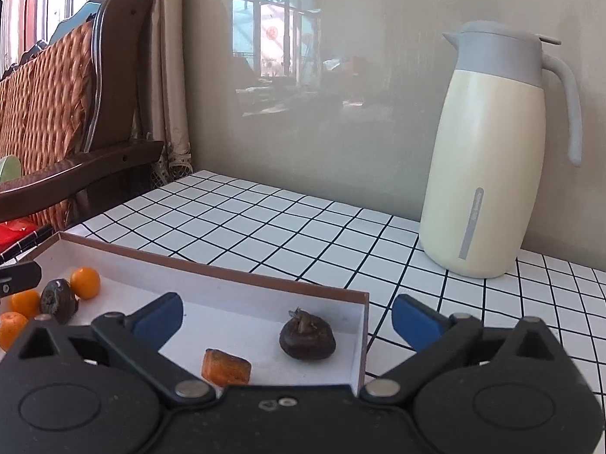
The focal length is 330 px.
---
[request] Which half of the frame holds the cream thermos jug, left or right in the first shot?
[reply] Right
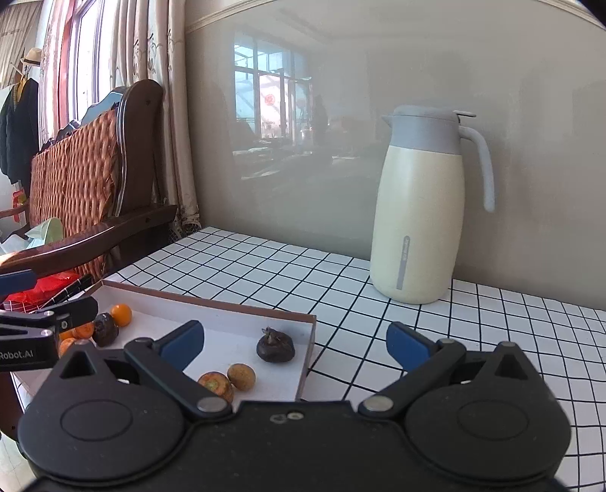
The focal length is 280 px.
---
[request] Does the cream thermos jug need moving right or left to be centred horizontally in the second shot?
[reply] Left
